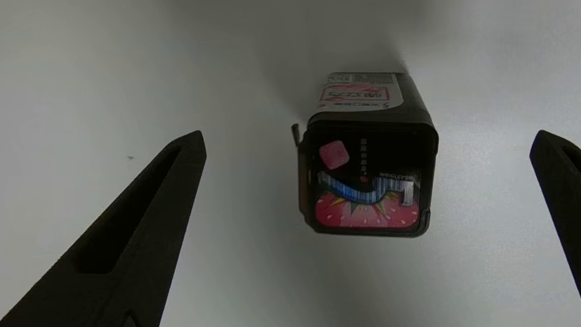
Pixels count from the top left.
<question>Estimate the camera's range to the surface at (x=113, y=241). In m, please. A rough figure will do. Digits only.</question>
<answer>0.09</answer>
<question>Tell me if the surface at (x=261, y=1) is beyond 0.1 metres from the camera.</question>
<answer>yes</answer>
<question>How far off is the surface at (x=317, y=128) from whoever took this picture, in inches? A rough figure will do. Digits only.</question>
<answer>5</answer>
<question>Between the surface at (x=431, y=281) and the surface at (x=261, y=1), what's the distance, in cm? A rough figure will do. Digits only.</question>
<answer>18</answer>
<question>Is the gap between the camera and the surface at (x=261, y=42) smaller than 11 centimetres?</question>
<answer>no</answer>
